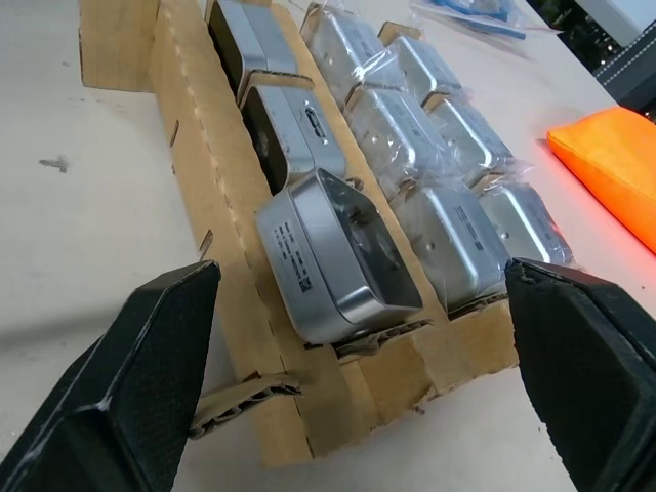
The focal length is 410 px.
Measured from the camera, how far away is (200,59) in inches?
5.71

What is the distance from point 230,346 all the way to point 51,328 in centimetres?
5.0

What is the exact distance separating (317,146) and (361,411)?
0.269 feet

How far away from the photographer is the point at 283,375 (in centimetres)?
10.0

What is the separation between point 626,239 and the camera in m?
0.294

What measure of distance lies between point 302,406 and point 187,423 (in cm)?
3.1

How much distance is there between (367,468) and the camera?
12.8cm

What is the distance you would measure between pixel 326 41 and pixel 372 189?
7.6cm

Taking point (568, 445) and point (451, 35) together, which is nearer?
point (568, 445)

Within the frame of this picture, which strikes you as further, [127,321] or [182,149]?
[182,149]

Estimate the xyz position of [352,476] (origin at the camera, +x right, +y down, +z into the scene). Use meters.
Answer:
(0.009, 0.072, 0.124)

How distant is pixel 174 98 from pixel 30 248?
2.69 inches

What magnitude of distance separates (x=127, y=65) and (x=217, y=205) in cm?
8.4

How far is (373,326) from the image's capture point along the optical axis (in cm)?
10.7

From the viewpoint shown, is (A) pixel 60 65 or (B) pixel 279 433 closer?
(B) pixel 279 433

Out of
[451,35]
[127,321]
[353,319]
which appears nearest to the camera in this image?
[127,321]

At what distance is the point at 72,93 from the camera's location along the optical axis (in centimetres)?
15.9

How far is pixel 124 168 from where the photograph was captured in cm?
15.1

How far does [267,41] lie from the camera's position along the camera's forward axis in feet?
0.496

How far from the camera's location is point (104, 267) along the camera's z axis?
5.06 inches

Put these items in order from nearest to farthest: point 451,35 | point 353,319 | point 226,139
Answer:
point 353,319 → point 226,139 → point 451,35

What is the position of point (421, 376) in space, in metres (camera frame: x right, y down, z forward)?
(0.028, 0.038, 0.115)

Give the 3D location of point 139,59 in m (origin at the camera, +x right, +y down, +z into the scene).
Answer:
(-0.073, -0.073, 0.160)
